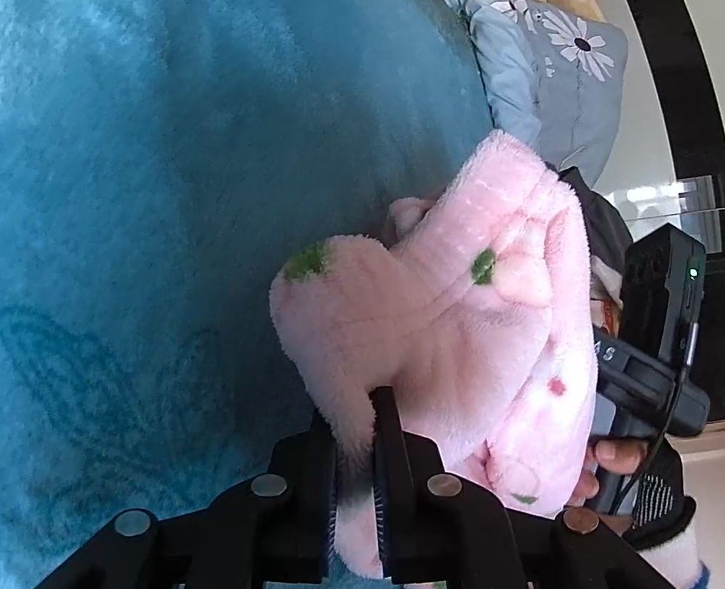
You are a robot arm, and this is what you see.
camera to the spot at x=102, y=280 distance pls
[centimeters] 9.1 centimeters
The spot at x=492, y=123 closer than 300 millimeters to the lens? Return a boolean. false
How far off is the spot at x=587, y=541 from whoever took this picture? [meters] 0.062 meters
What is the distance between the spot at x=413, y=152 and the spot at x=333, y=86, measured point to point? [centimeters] 9.6 centimeters
